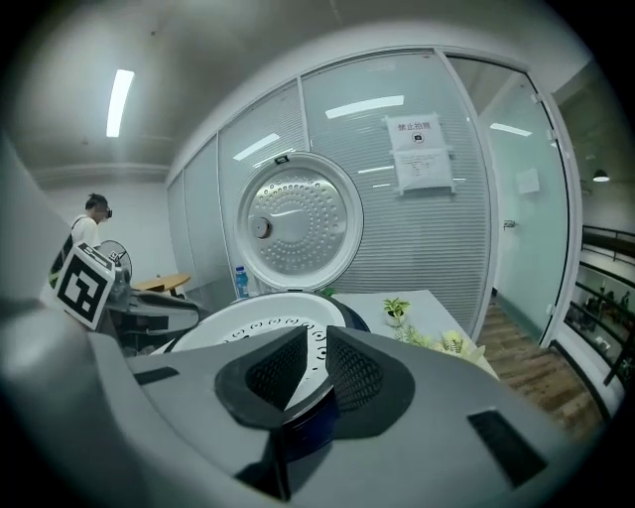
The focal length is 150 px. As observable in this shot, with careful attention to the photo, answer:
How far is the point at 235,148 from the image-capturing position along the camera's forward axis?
1.218 metres

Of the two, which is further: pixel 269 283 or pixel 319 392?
pixel 269 283

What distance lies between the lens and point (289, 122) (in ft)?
3.081

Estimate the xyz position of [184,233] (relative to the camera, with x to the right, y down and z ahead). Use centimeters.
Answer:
(-218.6, -33.5, 203.3)

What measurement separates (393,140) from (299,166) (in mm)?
817

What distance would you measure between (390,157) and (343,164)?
0.285m

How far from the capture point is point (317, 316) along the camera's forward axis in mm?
199

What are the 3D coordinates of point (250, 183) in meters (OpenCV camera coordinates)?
(-0.135, -0.148, 0.283)

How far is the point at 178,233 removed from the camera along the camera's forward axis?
7.144 feet

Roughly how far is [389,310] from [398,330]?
7.1cm

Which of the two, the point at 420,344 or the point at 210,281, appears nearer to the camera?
the point at 420,344

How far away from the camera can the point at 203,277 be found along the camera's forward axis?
1926mm

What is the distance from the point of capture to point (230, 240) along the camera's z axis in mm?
1461

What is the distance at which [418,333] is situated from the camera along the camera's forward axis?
0.274 m

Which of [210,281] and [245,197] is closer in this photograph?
[245,197]

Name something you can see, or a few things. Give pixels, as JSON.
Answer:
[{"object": "tray", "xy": [248, 333]}]

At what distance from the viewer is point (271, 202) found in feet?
0.952

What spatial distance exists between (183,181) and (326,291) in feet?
9.309
